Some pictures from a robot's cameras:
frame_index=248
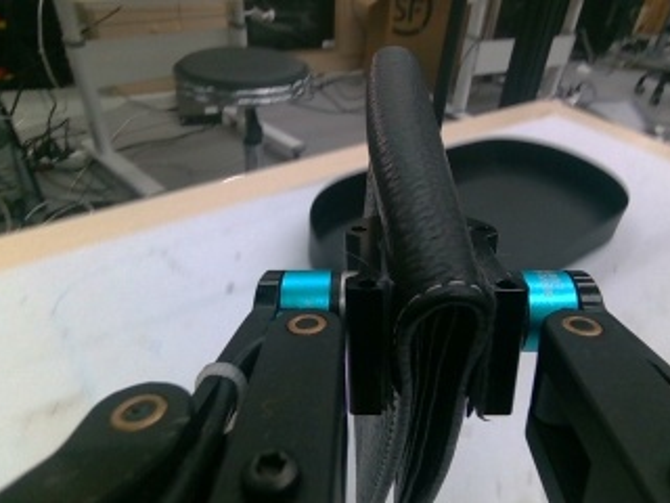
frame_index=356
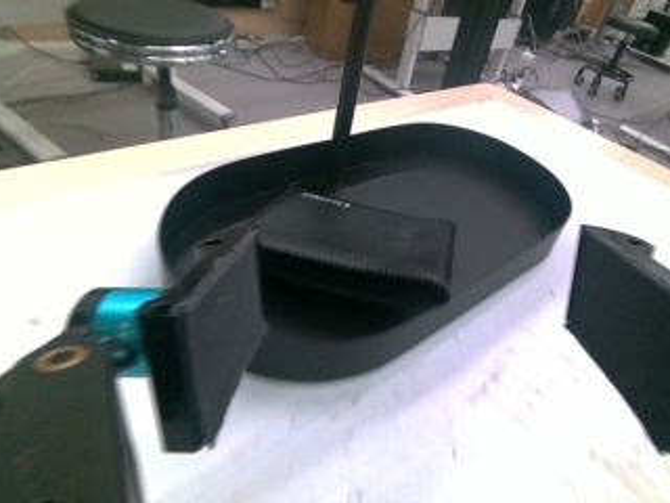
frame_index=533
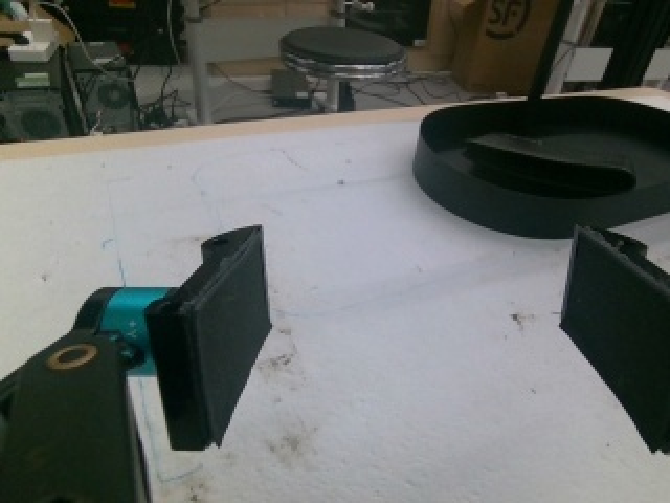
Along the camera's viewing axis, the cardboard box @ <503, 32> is 2353 millimeters out.
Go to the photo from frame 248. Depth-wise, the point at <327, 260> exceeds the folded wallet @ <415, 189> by 189 millimeters.
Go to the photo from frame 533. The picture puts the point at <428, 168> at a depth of 308 millimeters.
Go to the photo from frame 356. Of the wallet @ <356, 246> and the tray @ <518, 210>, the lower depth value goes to the wallet.
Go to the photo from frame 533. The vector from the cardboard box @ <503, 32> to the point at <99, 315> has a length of 2729 millimeters.
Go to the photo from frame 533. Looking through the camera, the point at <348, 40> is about 1145 millimeters away.
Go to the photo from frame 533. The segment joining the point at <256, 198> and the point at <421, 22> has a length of 2830 millimeters.
